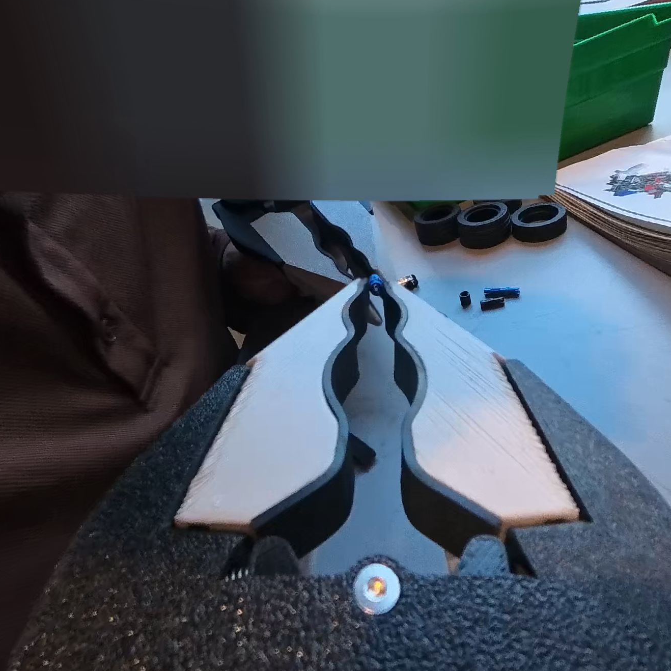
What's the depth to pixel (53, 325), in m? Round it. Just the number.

0.23

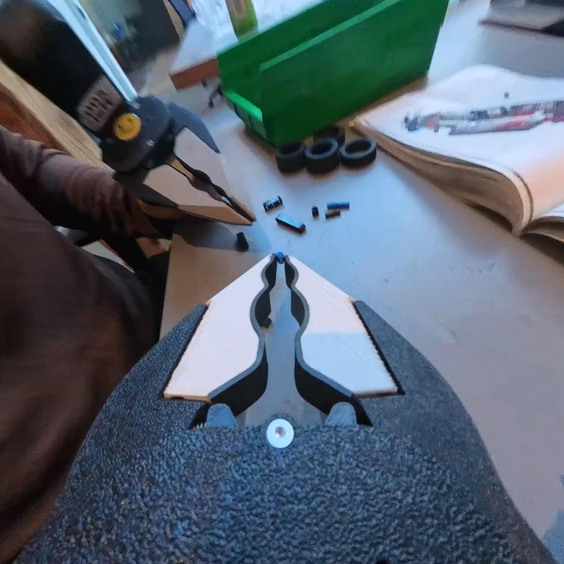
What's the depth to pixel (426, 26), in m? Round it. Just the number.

0.31

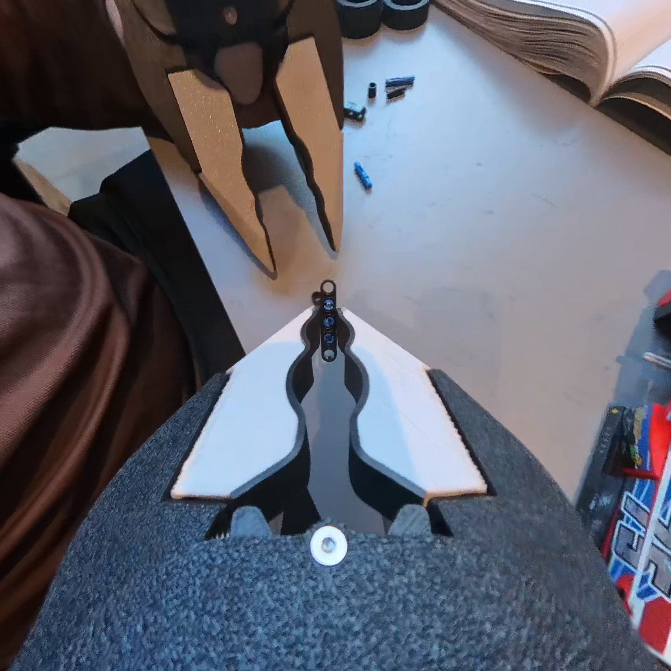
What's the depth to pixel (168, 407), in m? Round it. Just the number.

0.25

